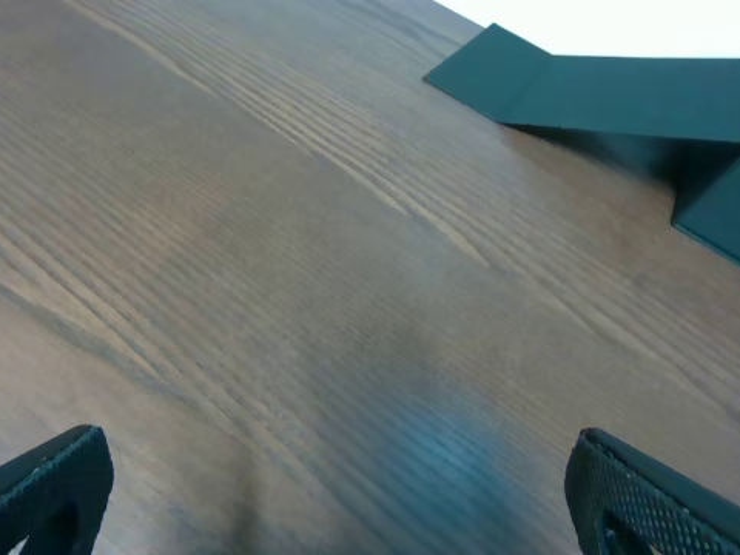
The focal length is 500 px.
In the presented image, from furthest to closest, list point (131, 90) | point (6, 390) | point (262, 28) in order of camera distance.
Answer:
point (262, 28), point (131, 90), point (6, 390)

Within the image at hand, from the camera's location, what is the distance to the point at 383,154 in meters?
0.36

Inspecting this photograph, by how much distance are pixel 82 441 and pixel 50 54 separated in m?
0.34

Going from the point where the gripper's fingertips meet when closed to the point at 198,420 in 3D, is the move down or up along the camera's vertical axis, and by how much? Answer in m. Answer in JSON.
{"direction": "down", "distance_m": 0.026}

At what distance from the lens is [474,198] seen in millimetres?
362

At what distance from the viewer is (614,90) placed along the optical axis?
456 mm

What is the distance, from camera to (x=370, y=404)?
237mm

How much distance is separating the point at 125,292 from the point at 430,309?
0.526 ft

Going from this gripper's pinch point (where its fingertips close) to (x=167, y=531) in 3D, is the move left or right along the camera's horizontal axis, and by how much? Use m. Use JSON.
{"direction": "left", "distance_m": 0.067}

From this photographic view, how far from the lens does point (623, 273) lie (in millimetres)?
361

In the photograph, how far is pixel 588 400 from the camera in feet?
0.92

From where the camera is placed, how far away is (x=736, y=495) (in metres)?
0.27

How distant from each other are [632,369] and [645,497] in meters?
0.26

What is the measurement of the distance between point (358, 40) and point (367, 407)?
0.36 meters

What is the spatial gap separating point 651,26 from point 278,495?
566 millimetres

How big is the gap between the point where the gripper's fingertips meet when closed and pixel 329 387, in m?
0.14

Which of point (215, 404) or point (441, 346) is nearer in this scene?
point (215, 404)

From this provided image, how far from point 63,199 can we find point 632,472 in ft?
0.90

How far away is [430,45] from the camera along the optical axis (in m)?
0.50

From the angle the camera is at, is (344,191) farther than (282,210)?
Yes

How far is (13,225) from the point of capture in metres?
0.23

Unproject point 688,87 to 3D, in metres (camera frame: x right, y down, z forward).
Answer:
(0.267, -0.160, 0.438)

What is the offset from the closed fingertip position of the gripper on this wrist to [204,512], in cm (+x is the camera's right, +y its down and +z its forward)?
(-5.6, 5.6, 9.1)

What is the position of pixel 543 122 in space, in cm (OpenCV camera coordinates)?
(14.4, -13.0, 43.0)

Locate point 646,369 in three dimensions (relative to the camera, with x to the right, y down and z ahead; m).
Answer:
(0.164, 0.055, 0.309)

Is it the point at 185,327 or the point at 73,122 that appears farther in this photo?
the point at 73,122

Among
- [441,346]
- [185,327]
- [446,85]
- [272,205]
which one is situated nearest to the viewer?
[185,327]
